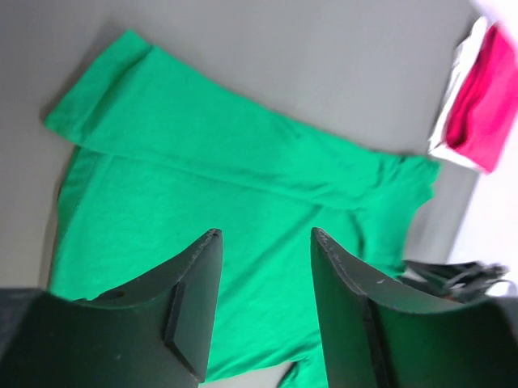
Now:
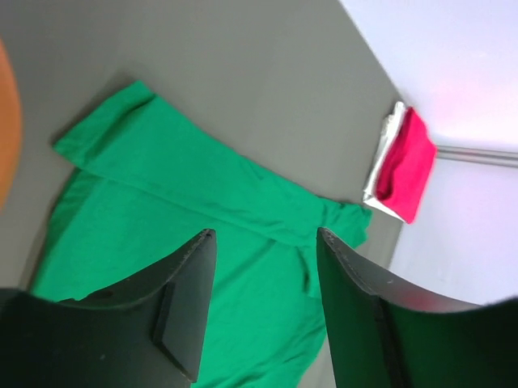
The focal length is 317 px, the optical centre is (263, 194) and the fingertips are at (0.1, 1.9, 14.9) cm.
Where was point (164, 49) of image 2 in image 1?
out of view
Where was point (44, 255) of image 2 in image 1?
[58, 243]
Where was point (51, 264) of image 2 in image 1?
[66, 253]
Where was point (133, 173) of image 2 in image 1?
[142, 145]
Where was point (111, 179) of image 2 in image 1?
[116, 154]
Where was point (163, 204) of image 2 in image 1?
[184, 177]
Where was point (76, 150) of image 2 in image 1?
[70, 125]
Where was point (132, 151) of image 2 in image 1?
[135, 119]
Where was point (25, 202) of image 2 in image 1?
[27, 188]
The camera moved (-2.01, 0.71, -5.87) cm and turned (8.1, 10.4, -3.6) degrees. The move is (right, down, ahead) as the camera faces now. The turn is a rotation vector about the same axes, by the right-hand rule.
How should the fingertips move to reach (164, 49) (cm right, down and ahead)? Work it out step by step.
In image 1: out of view, so can't triangulate
Estimated depth ≈ 30.5 cm
Right of the camera ≈ -9.6 cm
Down from the camera ≈ -14.1 cm
From the fingertips = (right, down, depth) − fingertips = (-9.6, -14.1, 30.5) − (0.1, 1.9, 14.9) = (-9.7, -16.0, 15.6) cm
Would closing now pinch that exact spot? no
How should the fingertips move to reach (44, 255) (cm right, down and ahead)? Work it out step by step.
In image 1: (58, 243)
Lens distortion: small
Corrected for the turn = (58, 243) rotated by (-8.1, -10.4, 3.6) degrees = (-50, 284)
Disparity in x = -50 − 44 = -94 px
Pixels from centre = -50 − 263 = -313 px
Depth = (focal length × move right − pixels from centre × move ahead) / disparity = (317 × (-2.01) − (-313) × (-5.87)) / (-94) = (-637.17 − 1837.31) / (-94) = -2474.48 / (-94) = 26.3 cm
Right of the camera ≈ -18.3 cm
Down from the camera ≈ 5.1 cm
From the fingertips = (right, down, depth) − fingertips = (-18.3, 5.1, 26.3) − (0.1, 1.9, 14.9) = (-18.4, 3.2, 11.4) cm
Would closing now pinch that exact spot? no
